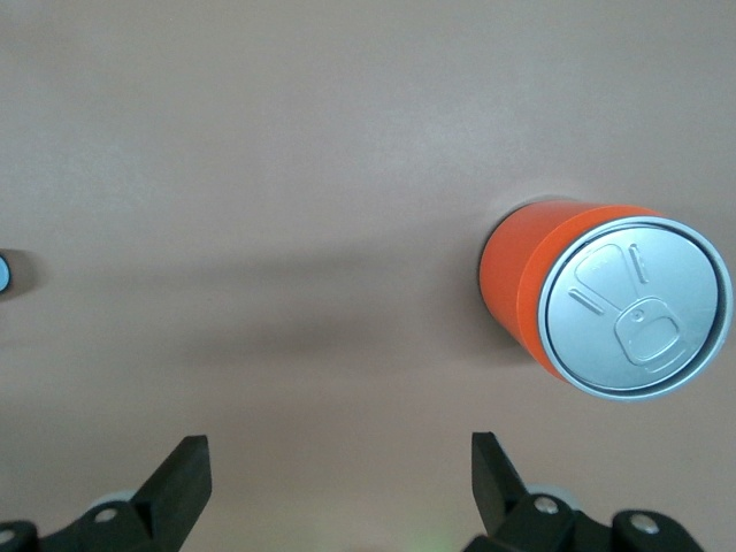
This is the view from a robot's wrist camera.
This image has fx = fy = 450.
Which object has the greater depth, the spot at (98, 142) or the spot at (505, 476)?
That's the spot at (98, 142).
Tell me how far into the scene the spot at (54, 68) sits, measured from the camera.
55.0 cm.
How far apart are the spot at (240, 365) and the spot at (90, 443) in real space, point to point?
It comes to 26.7 cm.
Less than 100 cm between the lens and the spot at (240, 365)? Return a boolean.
True
